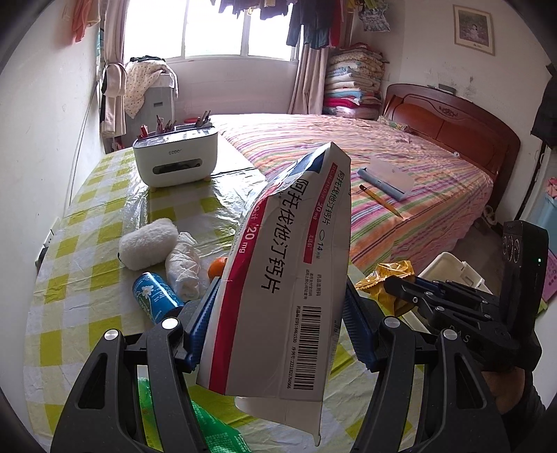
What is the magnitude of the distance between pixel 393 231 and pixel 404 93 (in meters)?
2.478

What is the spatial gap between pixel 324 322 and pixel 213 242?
0.886ft

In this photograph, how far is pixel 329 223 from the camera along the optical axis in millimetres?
107

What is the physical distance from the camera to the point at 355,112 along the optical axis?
7.134 ft

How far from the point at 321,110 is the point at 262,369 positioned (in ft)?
9.716

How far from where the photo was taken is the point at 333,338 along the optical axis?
84 mm

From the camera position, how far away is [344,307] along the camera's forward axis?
9.7 centimetres

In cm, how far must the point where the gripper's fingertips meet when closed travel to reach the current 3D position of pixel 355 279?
18.9

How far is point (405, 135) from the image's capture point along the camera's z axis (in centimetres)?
159.2

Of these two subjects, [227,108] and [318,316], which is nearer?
[318,316]

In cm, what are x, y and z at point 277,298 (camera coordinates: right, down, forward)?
(-0.1, 2.8, 8.3)

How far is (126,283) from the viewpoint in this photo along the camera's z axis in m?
0.239

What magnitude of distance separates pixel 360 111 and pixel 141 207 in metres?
2.589

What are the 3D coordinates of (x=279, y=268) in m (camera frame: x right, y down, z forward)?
(0.000, 0.016, 0.088)

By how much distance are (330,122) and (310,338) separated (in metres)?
1.483

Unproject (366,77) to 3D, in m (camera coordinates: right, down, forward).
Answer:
(1.084, -1.887, 2.021)

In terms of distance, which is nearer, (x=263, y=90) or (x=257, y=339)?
(x=257, y=339)

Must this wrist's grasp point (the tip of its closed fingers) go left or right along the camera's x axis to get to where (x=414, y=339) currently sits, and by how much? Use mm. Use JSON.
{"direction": "right", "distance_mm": 51}

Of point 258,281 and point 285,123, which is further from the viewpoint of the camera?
point 285,123

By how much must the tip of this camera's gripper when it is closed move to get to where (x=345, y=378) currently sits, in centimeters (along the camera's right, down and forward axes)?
(6.8, 11.9, 4.2)

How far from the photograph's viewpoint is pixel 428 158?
39.23 inches

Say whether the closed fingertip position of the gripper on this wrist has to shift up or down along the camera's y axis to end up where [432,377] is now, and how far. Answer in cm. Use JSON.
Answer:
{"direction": "down", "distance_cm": 2.1}

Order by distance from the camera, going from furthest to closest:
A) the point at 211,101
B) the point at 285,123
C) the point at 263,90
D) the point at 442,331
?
the point at 263,90 → the point at 211,101 → the point at 285,123 → the point at 442,331

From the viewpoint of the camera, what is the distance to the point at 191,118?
2169 millimetres

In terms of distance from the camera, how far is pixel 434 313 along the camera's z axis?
0.378ft

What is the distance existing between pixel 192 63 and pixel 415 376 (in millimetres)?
2864

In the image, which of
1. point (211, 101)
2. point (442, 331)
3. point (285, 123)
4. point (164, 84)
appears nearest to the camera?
point (442, 331)
